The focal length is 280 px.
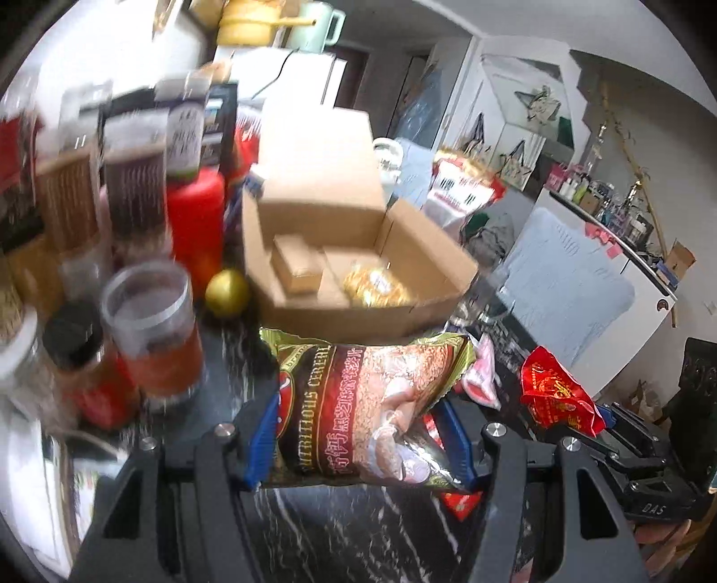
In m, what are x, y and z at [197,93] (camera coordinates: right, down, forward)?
(-0.147, -0.193, 0.164)

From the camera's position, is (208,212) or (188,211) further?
(208,212)

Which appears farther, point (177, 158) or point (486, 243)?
point (486, 243)

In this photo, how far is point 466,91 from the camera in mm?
1504

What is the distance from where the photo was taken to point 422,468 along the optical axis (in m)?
0.074

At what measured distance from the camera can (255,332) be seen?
310mm

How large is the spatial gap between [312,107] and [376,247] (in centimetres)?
32.8

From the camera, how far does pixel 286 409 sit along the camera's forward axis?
0.292 feet

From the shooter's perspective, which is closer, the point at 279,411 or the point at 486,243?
the point at 279,411

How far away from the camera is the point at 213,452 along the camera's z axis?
61 millimetres

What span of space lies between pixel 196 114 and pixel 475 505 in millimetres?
464

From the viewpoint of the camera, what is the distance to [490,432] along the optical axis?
0.234 feet

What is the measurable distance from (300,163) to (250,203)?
14.1cm

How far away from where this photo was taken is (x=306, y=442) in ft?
0.269

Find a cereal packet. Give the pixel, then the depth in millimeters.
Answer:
(368, 413), 82 millimeters

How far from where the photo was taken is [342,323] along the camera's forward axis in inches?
10.54

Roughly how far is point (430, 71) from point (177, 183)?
258.4 cm

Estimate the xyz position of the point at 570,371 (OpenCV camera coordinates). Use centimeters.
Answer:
(61.5, 19.7, 60.1)
